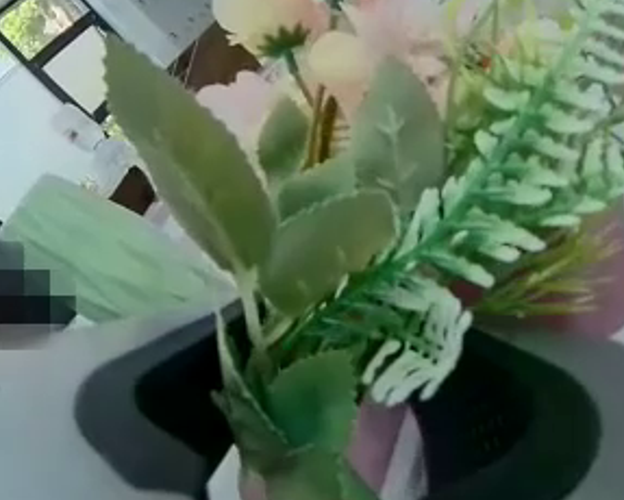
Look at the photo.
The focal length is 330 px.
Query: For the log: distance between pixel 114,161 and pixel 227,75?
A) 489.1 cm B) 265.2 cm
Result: B
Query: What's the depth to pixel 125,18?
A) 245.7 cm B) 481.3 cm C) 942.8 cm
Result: A
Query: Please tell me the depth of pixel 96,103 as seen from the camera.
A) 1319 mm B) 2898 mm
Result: B
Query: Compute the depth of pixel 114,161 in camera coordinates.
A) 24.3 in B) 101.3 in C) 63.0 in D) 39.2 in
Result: B
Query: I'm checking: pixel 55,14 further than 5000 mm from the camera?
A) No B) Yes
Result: A
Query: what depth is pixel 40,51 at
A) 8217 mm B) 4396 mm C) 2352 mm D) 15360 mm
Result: C
